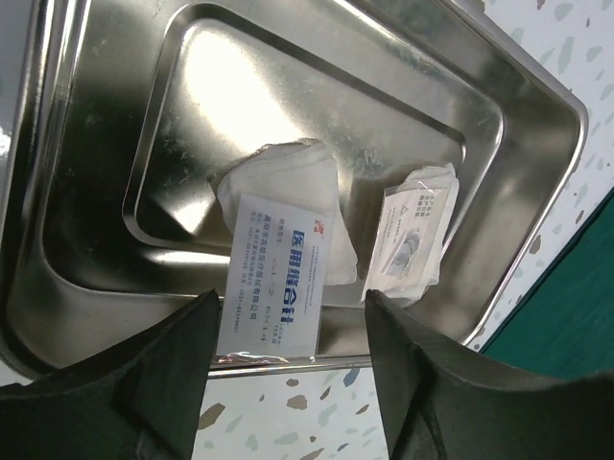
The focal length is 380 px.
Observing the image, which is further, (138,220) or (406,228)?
(406,228)

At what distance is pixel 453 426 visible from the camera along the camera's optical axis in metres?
0.063

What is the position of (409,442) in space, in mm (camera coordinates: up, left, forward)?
(-51, -23, 91)

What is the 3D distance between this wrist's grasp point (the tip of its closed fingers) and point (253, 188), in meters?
0.046

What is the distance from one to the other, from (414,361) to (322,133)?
11.4 centimetres

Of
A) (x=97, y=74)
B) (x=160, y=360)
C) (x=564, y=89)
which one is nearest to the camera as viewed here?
(x=160, y=360)

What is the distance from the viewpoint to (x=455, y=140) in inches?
8.42

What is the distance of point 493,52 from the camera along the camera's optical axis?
16.2cm

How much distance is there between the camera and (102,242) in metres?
0.146

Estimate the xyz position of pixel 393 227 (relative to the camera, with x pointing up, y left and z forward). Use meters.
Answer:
(0.003, -0.043, 0.199)

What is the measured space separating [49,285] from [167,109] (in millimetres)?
79

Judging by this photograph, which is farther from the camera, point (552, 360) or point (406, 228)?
point (552, 360)

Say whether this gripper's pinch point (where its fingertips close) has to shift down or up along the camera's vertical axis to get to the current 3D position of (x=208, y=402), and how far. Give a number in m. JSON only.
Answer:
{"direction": "down", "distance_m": 0.072}

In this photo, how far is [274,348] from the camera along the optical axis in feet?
0.507

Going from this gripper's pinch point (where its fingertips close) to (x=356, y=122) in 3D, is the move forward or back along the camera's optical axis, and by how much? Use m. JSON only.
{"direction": "forward", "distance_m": 0.029}

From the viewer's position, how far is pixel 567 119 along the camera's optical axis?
0.646 feet

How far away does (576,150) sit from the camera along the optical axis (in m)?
0.201

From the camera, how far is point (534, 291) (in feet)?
1.152

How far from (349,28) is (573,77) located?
0.583 feet

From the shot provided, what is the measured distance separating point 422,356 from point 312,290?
8.5 cm

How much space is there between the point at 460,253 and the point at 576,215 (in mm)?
159

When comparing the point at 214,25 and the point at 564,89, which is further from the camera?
the point at 564,89

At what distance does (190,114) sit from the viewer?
0.140 m

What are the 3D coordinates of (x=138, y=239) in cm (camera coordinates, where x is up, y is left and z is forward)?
(-0.2, 7.1, 15.2)

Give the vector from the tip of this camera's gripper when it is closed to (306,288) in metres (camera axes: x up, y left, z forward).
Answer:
(0.000, -0.005, 0.014)

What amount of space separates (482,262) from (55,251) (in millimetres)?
224

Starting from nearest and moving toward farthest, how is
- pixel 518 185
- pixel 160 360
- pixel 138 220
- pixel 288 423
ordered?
pixel 160 360
pixel 138 220
pixel 518 185
pixel 288 423
